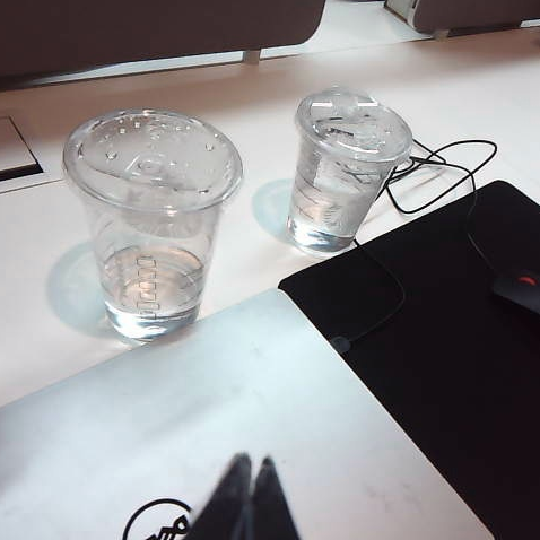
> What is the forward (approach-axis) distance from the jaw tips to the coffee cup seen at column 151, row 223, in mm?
191 mm.
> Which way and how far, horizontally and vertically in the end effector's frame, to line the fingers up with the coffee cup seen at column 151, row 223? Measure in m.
Left 0.075 m / down 0.033 m.
